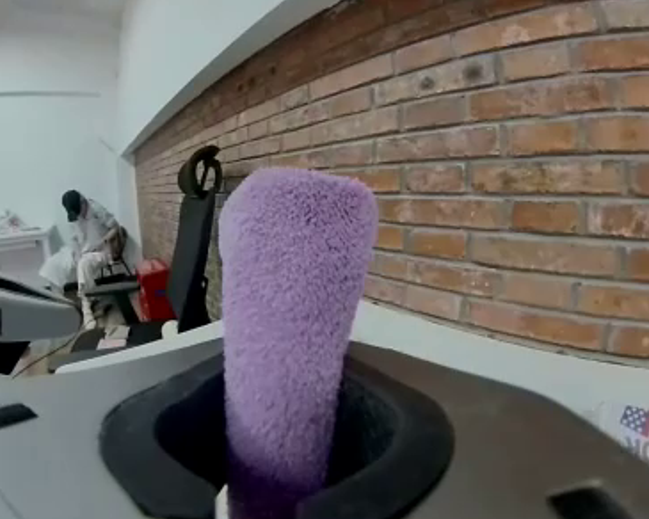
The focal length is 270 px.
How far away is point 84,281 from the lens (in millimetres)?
1573

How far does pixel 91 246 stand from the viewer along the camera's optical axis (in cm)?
178.8

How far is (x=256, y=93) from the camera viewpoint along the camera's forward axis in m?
0.729

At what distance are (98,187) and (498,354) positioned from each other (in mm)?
3170

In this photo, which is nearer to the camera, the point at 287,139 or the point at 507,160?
the point at 507,160

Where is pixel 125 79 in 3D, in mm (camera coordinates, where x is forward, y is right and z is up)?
(1628, -1757, 1550)

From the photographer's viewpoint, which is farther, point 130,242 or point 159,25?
point 130,242

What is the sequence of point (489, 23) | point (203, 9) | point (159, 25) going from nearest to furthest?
point (489, 23) < point (203, 9) < point (159, 25)

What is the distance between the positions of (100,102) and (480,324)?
3387 mm

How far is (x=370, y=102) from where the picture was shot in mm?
502

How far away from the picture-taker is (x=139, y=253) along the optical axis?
246.1cm

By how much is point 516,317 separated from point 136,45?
8.354ft

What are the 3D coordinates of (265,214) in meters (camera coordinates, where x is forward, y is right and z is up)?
(0.073, -0.016, 0.012)

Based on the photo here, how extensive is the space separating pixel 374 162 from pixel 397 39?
258 millimetres

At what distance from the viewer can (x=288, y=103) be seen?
0.652 m

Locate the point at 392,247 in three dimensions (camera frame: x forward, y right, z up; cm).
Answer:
(56.2, 14.0, 2.2)

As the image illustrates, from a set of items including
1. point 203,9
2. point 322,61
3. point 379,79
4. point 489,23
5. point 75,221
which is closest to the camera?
point 489,23

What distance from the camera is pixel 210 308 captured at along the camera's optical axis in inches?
52.28

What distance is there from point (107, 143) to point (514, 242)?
3.222 m

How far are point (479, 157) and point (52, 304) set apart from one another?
568mm

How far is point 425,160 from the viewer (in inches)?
18.40

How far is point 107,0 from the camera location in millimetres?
1385

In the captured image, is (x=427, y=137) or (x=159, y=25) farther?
(x=159, y=25)
